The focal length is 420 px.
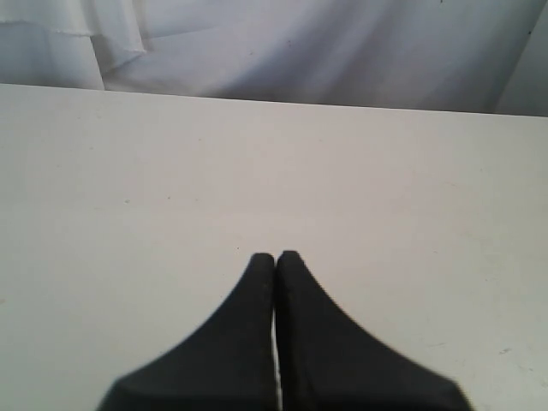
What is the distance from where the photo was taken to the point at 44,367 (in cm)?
28.7

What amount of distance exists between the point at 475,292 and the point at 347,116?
0.356 meters

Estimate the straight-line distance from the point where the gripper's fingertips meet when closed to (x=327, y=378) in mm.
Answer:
62

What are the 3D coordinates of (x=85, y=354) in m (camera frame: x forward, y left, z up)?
(0.296, 0.130, -0.117)

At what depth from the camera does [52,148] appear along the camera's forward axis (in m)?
0.530

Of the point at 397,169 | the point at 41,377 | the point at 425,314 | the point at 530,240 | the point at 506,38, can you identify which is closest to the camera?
the point at 41,377

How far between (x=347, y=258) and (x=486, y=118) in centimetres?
43.0

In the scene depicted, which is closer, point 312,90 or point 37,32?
point 37,32

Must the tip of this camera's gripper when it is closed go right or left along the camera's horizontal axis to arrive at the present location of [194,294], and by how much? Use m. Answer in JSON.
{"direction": "left", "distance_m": 0.065}

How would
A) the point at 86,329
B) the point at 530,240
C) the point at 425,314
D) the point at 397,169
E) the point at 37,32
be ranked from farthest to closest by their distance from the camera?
the point at 37,32
the point at 397,169
the point at 530,240
the point at 425,314
the point at 86,329

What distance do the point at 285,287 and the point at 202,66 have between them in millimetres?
803

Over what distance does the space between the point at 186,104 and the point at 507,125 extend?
0.499 metres

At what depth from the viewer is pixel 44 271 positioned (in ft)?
1.176

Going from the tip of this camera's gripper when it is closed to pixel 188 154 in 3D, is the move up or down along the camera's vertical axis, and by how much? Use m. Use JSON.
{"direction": "up", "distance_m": 0.072}

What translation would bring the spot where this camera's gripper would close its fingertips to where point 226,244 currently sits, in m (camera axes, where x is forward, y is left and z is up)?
(0.276, 0.045, -0.023)

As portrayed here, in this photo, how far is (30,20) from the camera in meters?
0.734

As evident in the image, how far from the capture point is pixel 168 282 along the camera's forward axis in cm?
35.4

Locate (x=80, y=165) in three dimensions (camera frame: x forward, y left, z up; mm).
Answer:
(500, 225, 25)

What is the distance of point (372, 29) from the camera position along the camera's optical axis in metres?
0.811

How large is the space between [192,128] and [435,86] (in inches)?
21.58

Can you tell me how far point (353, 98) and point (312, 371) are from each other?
87.8cm

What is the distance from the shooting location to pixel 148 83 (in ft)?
2.851

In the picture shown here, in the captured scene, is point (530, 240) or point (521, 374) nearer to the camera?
point (521, 374)

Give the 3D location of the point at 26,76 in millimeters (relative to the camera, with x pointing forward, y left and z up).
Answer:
(804, 464, 208)

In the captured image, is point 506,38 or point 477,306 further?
point 506,38

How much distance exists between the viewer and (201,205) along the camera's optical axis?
0.445m

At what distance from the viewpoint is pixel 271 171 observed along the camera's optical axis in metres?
0.508
